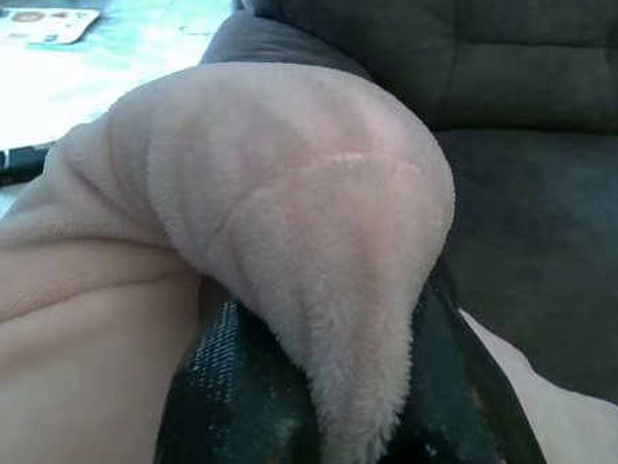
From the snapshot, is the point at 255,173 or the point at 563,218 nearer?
the point at 255,173

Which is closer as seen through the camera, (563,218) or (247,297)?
(247,297)

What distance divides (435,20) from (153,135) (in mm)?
788

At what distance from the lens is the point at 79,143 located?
4.09 inches

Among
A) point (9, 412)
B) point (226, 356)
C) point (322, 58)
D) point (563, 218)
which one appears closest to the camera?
point (226, 356)

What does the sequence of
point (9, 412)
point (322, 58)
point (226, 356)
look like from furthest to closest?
point (322, 58) → point (9, 412) → point (226, 356)

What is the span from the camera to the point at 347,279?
58 mm

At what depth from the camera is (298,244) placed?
5.9cm

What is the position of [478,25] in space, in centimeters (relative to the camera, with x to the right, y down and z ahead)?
(24.0, -29.5, 79.8)

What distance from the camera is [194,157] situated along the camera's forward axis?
6.9 cm

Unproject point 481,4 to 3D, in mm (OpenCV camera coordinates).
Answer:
(242, -321, 787)

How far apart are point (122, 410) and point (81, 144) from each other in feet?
0.162

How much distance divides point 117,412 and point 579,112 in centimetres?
90.1

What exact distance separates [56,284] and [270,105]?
60 mm

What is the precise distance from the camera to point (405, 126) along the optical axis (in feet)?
0.239

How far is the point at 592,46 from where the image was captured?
83.0cm

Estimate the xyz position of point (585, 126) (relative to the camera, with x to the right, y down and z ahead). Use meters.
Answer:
(0.419, -0.161, 0.867)

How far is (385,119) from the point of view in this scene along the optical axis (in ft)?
0.234

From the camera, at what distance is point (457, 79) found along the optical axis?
0.820 m

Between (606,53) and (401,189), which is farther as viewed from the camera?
(606,53)

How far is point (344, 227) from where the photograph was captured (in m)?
0.059

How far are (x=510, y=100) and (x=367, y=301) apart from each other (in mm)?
855
